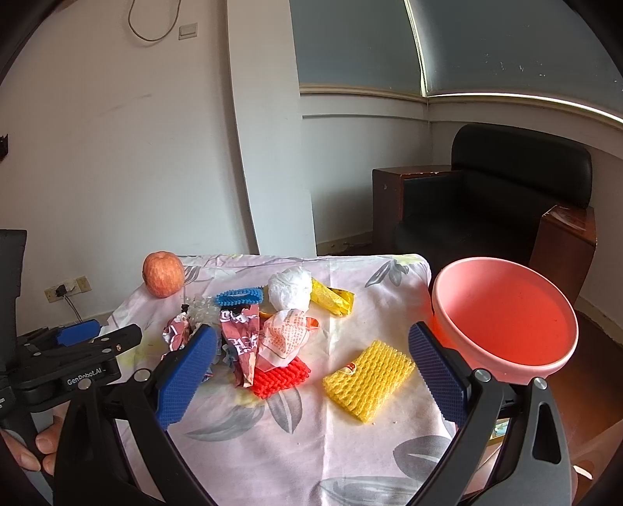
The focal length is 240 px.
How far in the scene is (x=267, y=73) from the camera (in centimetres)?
74.6

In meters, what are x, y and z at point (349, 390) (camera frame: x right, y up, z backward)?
(0.034, -0.121, -0.191)

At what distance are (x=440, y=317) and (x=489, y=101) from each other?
1353 mm

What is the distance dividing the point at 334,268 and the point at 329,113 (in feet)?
3.463

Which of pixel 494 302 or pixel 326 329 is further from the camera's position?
pixel 494 302

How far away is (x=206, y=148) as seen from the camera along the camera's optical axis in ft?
2.939

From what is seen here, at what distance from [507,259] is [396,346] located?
650 millimetres

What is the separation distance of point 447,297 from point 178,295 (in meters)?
0.430

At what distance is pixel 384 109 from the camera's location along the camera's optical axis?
1.183m

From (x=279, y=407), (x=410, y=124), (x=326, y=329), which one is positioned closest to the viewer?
(x=279, y=407)

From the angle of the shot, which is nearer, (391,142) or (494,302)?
(494,302)

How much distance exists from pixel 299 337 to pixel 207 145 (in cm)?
98.3

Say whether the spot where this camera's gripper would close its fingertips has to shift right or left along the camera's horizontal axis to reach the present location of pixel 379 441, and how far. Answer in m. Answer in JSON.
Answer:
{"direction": "right", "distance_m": 0.054}

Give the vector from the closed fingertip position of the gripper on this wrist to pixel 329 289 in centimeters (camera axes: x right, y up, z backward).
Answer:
(2.3, -0.9, -20.4)

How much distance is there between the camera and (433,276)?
728 millimetres

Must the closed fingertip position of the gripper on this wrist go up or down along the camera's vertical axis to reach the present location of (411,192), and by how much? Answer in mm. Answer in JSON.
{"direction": "up", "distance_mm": 291}

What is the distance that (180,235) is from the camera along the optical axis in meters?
1.009

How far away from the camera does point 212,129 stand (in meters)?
0.869

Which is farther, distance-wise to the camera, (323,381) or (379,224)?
(379,224)

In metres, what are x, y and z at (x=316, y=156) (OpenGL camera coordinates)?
(0.020, 0.537, -1.211)

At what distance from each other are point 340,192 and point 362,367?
1.246 m

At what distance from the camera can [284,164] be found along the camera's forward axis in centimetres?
94.4

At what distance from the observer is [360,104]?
3.689 feet

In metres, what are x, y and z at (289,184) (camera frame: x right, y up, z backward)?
(-0.101, 0.307, -0.991)

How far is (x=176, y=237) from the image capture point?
100.5cm

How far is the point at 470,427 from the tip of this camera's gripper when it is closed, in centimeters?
9.7

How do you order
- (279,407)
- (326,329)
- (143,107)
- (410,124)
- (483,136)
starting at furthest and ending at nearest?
1. (410,124)
2. (483,136)
3. (143,107)
4. (326,329)
5. (279,407)
